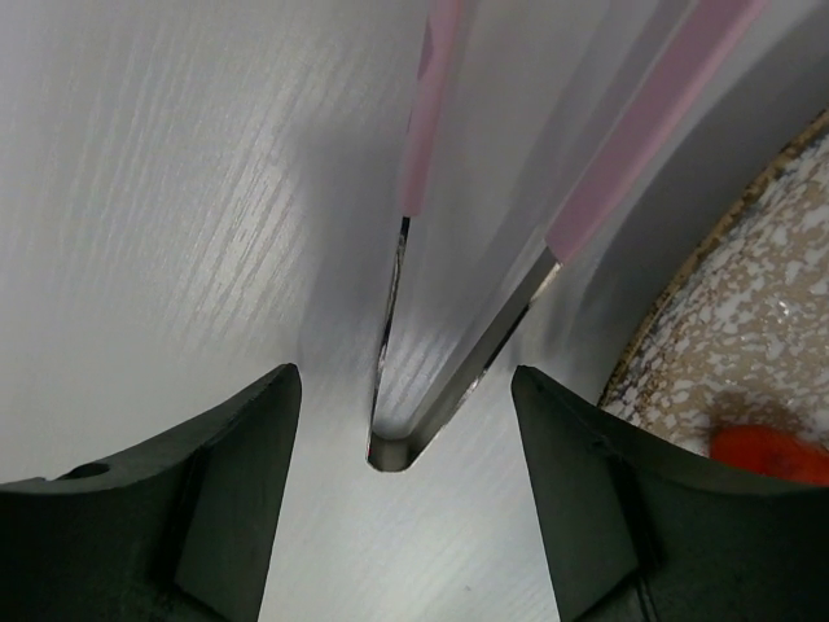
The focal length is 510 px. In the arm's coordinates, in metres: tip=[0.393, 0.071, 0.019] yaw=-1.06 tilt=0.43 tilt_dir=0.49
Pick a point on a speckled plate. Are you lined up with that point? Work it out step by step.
Speckled plate: pixel (729, 349)
Going straight down, the gripper lands at: (410, 369)
Gap right in the image ≈ 0.091 m
Gap up in the image ≈ 0.013 m
Image right, in the arm's axes = (cos(yaw), sin(yaw)) = (cos(-1.06), sin(-1.06)) = (0.489, -0.872)
Image up, in the arm's axes = (-sin(yaw), cos(yaw)) = (0.872, 0.489)
Move = gap right × image right + gap up × image up = 0.091 × (0.489, -0.872) + 0.013 × (0.872, 0.489) = (0.056, -0.073) m
New position = tip + move = (0.393, 0.071) + (0.056, -0.073) = (0.449, -0.002) m
Distance to move = √(0.056² + (-0.073)²) = 0.092 m
Lined up (within 0.02 m)? 0.092 ≥ 0.02, so no
